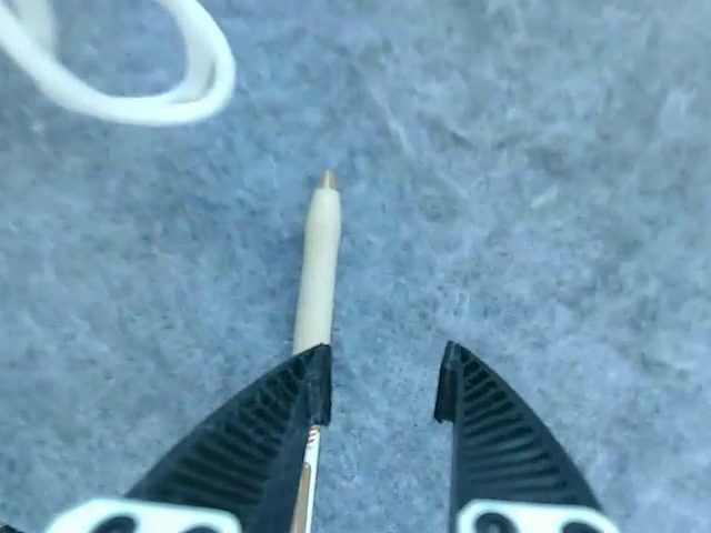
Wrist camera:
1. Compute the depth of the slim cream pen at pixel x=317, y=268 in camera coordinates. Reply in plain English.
Around 15.4 centimetres.
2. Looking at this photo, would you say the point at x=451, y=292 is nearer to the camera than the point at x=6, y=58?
yes
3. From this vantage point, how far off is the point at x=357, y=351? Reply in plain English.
The depth is 15.6 centimetres.
